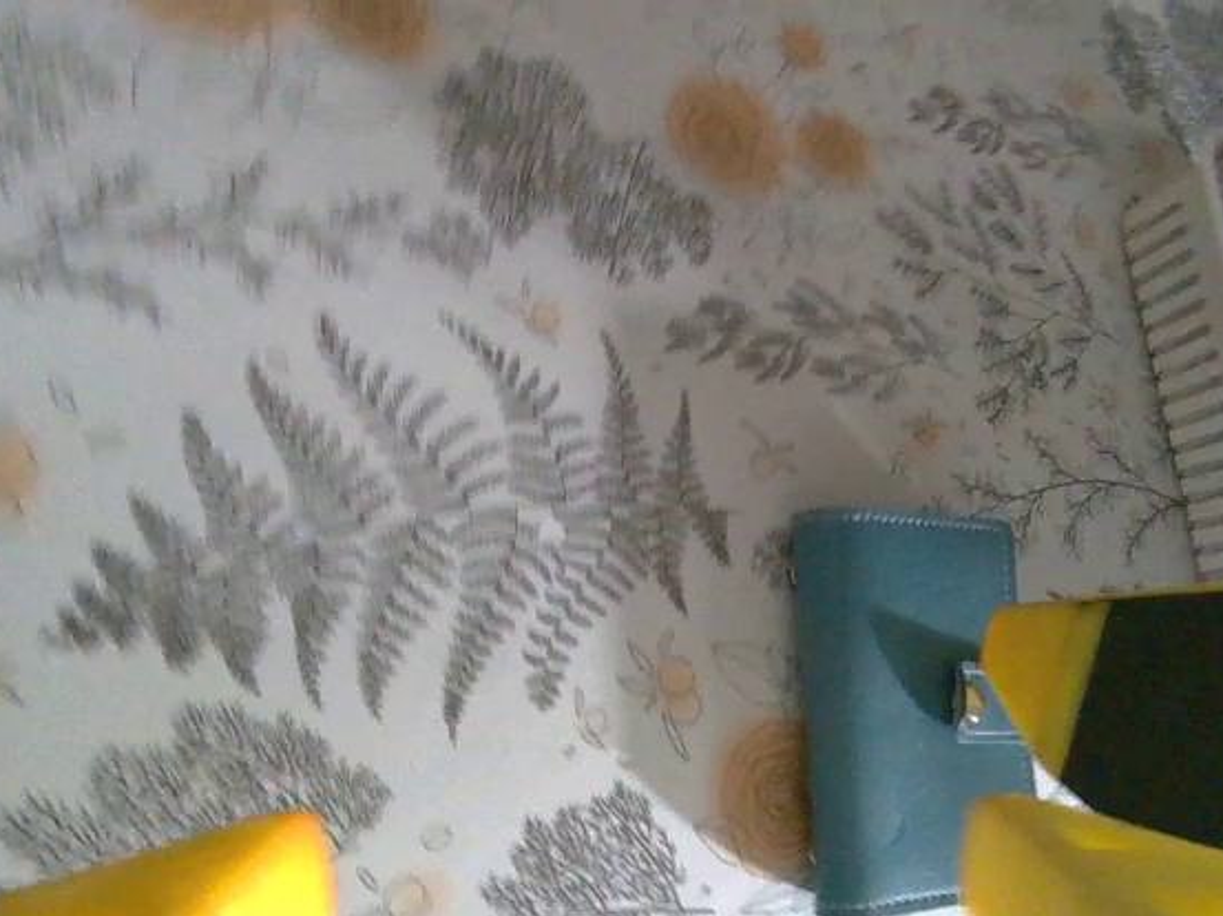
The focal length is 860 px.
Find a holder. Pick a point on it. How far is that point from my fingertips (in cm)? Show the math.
Where the fingertips would meet: at (645, 847), depth ~ 9.4 cm
Holder: at (899, 731), depth ~ 22.4 cm
Forward = object depth - fingertip depth = 22.4 - 9.4 = 13.0 cm
Right of the fingertips ~ 6.8 cm
Down from the fingertips ~ 1.7 cm
Straight-line distance = sqrt(forward**2 + right**2 + down**2) = sqrt(13.0**2 + 6.8**2 + 1.7**2) = 14.8 cm
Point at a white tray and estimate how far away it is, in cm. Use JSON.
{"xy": [1208, 375], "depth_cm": 30.8}
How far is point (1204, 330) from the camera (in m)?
0.308
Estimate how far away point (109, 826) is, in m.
0.165
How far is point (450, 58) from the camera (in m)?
0.230
